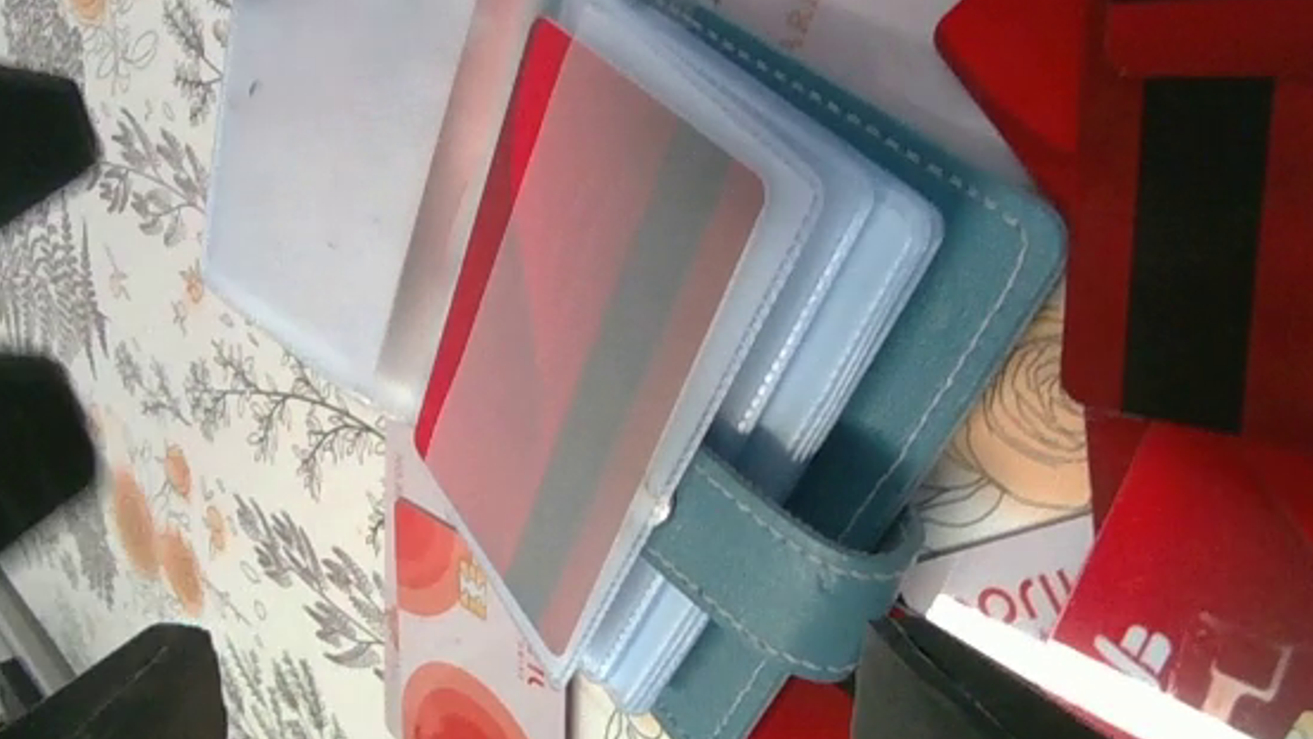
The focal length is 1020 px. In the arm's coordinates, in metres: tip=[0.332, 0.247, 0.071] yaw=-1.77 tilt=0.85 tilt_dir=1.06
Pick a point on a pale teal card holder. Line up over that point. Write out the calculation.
Pale teal card holder: at (794, 566)
Where the gripper would land: (817, 538)
Error right in the picture ≈ -0.002 m
Error up in the picture ≈ -0.004 m
Picture right, in the arm's axes = (cos(yaw), sin(yaw)) = (cos(-1.77), sin(-1.77)) = (-0.198, -0.980)
Picture up, in the arm's axes = (-sin(yaw), cos(yaw)) = (0.980, -0.198)
Move = error right · picture right + error up · picture up = -0.002 · (-0.198, -0.980) + (-0.004) · (0.980, -0.198) = (-0.004, 0.003) m
Goal = tip + move = (0.332, 0.247) + (-0.004, 0.003) = (0.328, 0.250) m
Distance to move = √((-0.004)² + 0.003²) = 0.005 m
Lined up already (within 0.02 m)? 0.005 < 0.02, so yes
